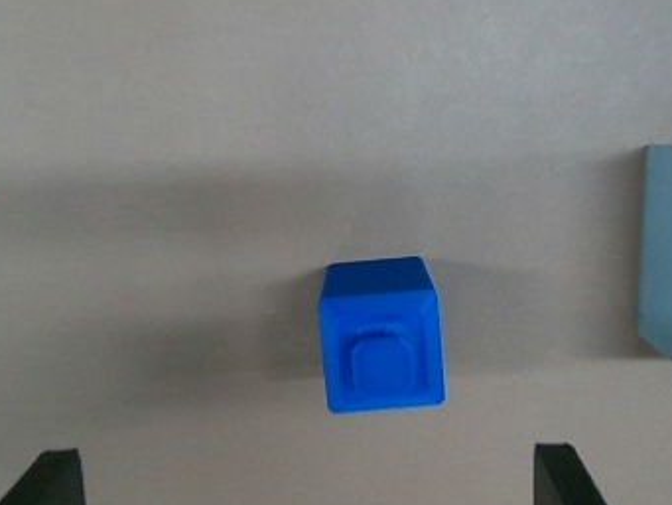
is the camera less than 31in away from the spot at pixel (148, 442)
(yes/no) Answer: Yes
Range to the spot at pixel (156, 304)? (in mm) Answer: 368mm
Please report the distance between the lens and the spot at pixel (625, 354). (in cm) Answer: 36.5cm
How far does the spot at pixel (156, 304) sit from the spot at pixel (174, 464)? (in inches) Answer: 3.1in
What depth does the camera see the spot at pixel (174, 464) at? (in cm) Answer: 38.3cm
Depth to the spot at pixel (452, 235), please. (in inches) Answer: 14.1in
